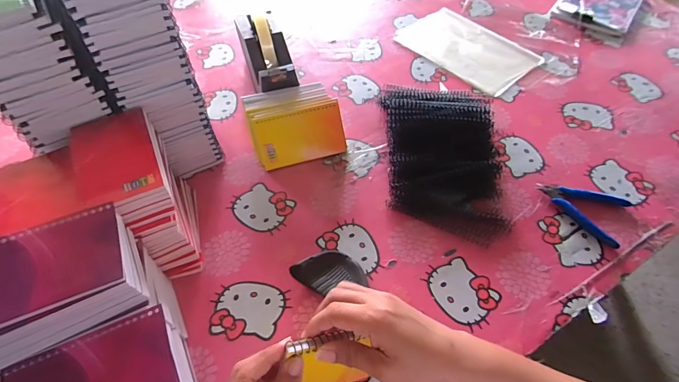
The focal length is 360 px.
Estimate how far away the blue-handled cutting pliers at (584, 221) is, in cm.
52.0
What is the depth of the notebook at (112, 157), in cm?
39.1
